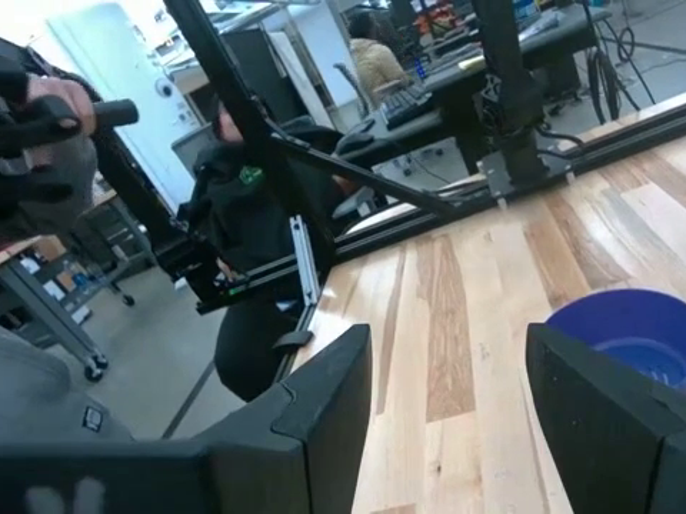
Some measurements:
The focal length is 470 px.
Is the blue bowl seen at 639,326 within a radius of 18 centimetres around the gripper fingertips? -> No
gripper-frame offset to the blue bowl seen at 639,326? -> Right 17.6 centimetres, down 12.3 centimetres, forward 23.1 centimetres
